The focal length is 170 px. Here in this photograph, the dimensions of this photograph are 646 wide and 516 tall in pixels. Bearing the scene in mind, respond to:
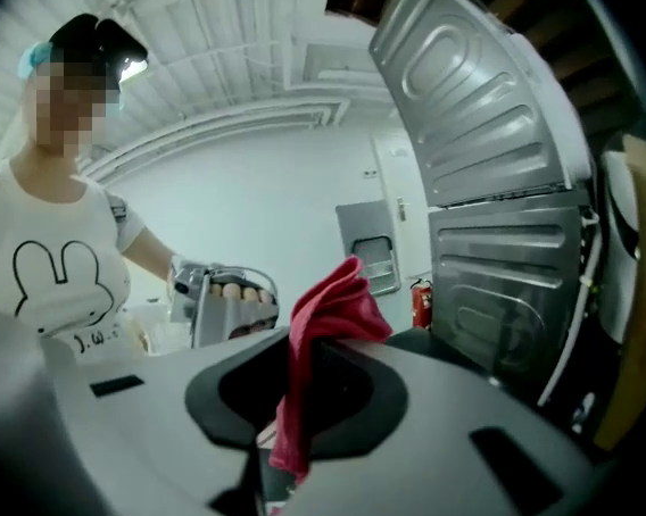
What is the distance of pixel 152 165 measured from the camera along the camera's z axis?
1.440 metres

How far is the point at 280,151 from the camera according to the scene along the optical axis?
178.9 cm

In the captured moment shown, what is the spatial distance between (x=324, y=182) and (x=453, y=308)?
5.923 feet

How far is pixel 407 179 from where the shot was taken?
6.968 feet

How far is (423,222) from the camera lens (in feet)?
7.352

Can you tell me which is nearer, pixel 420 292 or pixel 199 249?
pixel 420 292

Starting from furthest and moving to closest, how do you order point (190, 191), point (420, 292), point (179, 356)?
point (190, 191) → point (420, 292) → point (179, 356)

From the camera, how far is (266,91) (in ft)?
4.378

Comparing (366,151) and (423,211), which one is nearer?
(366,151)

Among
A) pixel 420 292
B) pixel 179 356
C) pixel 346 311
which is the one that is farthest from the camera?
pixel 420 292

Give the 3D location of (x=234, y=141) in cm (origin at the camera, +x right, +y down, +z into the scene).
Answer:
(-104.5, -142.1, 165.8)

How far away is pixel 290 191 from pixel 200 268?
1.876 meters

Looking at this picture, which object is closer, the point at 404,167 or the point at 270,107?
the point at 270,107

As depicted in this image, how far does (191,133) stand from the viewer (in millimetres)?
1275

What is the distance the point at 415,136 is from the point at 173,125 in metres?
2.140

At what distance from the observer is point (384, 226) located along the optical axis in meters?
1.902

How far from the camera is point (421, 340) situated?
0.380 metres

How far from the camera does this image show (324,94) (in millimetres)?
1385

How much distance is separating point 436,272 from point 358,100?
2223 mm

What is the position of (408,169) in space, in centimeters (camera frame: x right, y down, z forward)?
(121.3, -119.5, 211.4)

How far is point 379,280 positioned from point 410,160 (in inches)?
67.33

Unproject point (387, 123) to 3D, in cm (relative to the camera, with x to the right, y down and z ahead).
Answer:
(95.5, -187.3, 198.4)

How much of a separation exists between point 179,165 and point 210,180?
1.755ft
